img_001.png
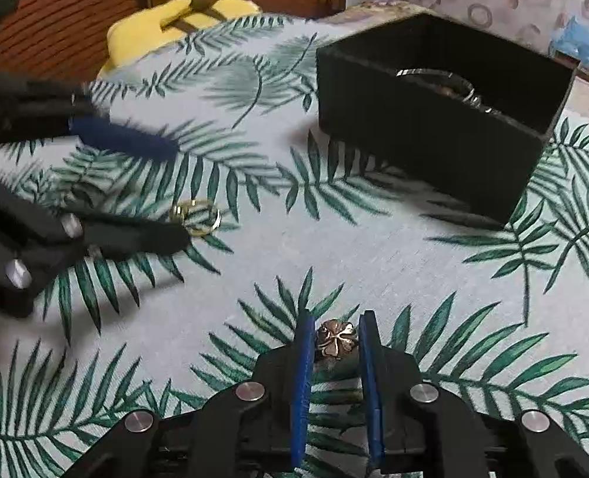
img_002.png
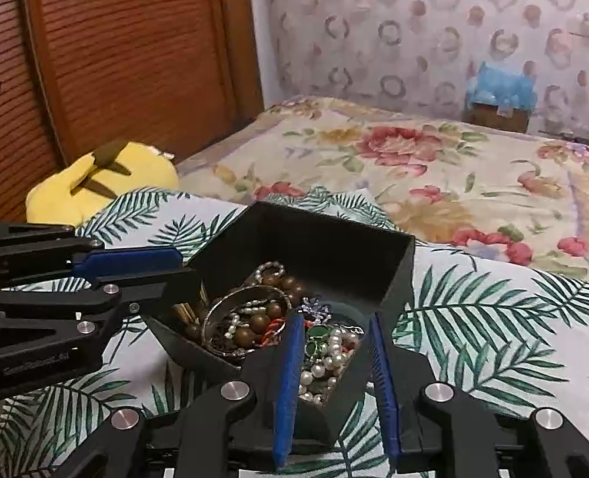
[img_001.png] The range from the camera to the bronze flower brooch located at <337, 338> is 128 millimeters.
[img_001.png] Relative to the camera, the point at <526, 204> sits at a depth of 171 millimeters.
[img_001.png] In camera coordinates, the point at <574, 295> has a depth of 132 millimeters.
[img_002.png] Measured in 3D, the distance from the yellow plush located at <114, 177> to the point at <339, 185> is 558 millimeters.
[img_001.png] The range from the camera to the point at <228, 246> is 169 millimeters.
